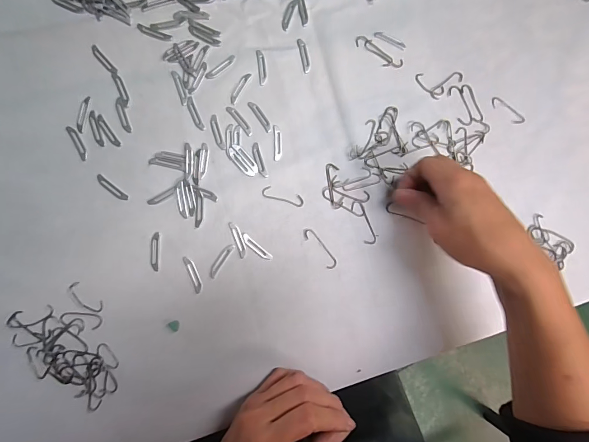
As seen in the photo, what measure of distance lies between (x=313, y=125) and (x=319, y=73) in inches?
2.10

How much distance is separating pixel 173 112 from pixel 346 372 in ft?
0.945

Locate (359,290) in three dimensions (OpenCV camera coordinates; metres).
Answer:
(0.062, 0.066, 0.317)

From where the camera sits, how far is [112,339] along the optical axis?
0.937 ft

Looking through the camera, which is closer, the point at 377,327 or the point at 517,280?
the point at 517,280

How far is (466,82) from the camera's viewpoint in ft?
1.150

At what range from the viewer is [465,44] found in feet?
1.148

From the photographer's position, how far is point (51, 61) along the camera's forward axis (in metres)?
0.304

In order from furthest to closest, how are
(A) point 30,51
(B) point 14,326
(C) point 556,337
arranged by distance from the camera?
1. (A) point 30,51
2. (B) point 14,326
3. (C) point 556,337

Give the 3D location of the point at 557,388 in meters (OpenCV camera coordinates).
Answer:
(0.170, 0.108, 0.217)

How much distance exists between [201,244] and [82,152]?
13.3 cm

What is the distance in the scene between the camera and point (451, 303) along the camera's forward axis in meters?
0.325

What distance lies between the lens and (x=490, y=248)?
23.1 centimetres

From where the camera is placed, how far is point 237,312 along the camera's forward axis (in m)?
0.301

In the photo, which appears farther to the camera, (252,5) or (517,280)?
(252,5)

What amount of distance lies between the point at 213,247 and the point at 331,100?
0.603 feet

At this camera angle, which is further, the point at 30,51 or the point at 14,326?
the point at 30,51

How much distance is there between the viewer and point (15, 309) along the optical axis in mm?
275

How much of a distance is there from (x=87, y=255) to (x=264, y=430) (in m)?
0.202

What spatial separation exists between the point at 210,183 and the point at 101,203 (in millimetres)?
95

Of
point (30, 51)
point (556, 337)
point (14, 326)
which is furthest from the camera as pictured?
point (30, 51)

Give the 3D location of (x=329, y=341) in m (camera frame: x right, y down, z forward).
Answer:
(0.033, 0.111, 0.309)

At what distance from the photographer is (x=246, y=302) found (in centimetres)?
30.3
